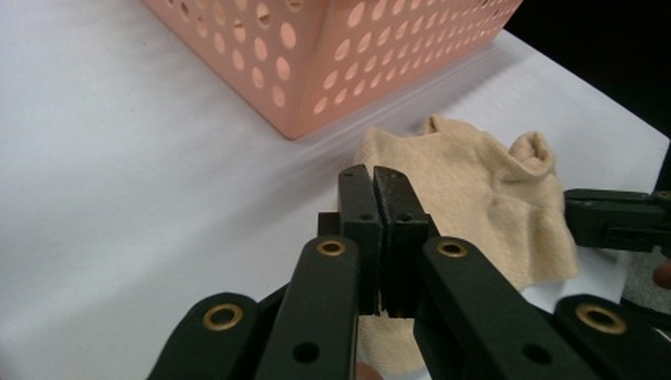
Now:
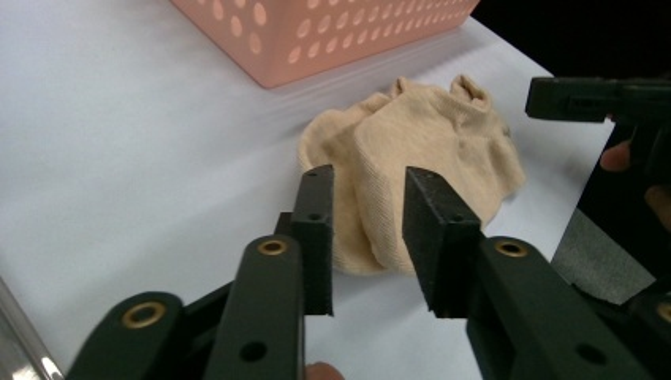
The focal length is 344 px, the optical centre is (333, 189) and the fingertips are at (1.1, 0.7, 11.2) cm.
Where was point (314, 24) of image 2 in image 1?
[342, 72]
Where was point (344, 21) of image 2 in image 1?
[372, 63]
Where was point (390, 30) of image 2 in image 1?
[419, 61]
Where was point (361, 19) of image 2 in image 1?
[390, 58]
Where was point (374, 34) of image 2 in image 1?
[403, 68]
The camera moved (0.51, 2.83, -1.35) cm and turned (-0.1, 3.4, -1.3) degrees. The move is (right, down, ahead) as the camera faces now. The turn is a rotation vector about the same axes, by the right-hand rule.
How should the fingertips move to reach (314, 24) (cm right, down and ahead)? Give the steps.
In image 1: (342, 72)
Lens distortion: small
Corrected for the turn = (342, 72) rotated by (0.1, -3.4, 1.3) degrees = (324, 71)
Disparity in y = 71 − 24 = 47 px
Pixels from centre = 71 − 189 = -118 px
Depth = (focal length × move down − pixels from centre × move ahead) ÷ disparity = (344 × 2.83 − (-118) × (-1.35)) ÷ 47 = (973.52 − 159.3) ÷ 47 = 814.22 ÷ 47 = 17.3 cm
Right of the camera = (x − centre x) × depth ÷ focal length = (314 − 333) × 17.3 ÷ 344 = -1.0 cm
Down from the camera = (y − centre y) × depth ÷ focal length = (24 − 189) × 17.3 ÷ 344 = -8.3 cm
Offset = (right, down, depth) − fingertips = (-1.0, -8.3, 17.3) − (1.1, 0.7, 11.2) = (-2.1, -9.0, 6.1) cm
If I closed now, would that point be between the fingertips? no
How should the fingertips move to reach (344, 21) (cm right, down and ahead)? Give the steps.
In image 1: (372, 63)
Lens distortion: small
Corrected for the turn = (372, 63) rotated by (0.1, -3.4, 1.3) degrees = (354, 64)
Disparity in y = 64 − 21 = 43 px
Pixels from centre = 64 − 189 = -125 px
Depth = (focal length × move down − pixels from centre × move ahead) ÷ disparity = (344 × 2.83 − (-125) × (-1.35)) ÷ 43 = (973.52 − 168.75) ÷ 43 = 804.77 ÷ 43 = 18.7 cm
Right of the camera = (x − centre x) × depth ÷ focal length = (344 − 333) × 18.7 ÷ 344 = 0.6 cm
Down from the camera = (y − centre y) × depth ÷ focal length = (21 − 189) × 18.7 ÷ 344 = -9.1 cm
Offset = (right, down, depth) − fingertips = (0.6, -9.1, 18.7) − (1.1, 0.7, 11.2) = (-0.5, -9.8, 7.5) cm
If I closed now, would that point be between the fingertips? no
